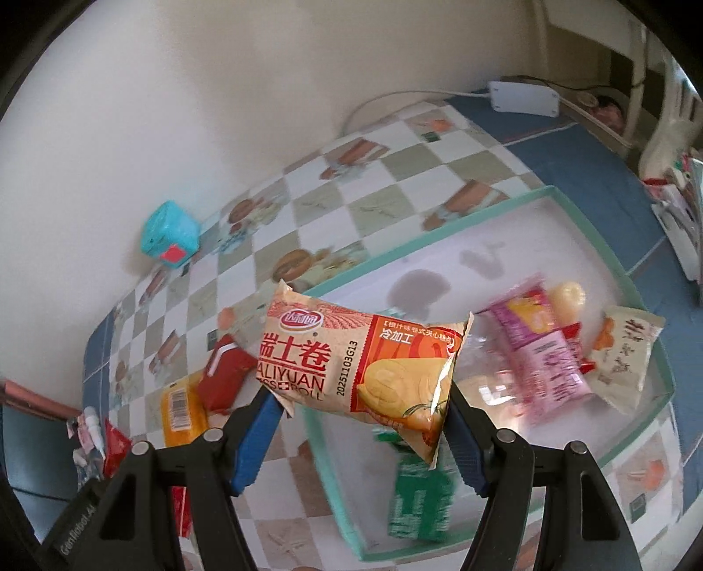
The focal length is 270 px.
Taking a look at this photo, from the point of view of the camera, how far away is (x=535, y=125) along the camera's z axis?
0.863ft

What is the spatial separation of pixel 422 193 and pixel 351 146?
15.3 cm

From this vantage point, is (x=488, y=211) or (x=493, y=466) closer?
(x=493, y=466)

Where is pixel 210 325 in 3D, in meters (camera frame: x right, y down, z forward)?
(-0.185, 0.020, 0.308)

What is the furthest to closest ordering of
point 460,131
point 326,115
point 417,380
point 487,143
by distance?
1. point 326,115
2. point 460,131
3. point 487,143
4. point 417,380

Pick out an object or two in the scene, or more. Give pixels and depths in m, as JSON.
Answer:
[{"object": "tray", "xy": [440, 233], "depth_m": 0.221}]

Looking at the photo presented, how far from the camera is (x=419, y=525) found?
13.6 centimetres

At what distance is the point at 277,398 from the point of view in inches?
3.81

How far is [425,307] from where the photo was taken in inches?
8.79

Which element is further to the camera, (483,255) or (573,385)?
(483,255)

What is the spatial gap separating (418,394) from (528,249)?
0.201 meters

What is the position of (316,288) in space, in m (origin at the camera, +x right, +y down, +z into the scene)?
(-0.035, -0.019, 0.235)

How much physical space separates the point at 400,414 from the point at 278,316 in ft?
0.200

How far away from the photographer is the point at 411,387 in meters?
0.090

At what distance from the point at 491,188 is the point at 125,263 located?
64.8 cm

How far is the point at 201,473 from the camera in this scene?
53 millimetres

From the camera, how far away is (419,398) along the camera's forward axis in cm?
8.8

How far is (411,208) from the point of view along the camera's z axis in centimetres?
26.9
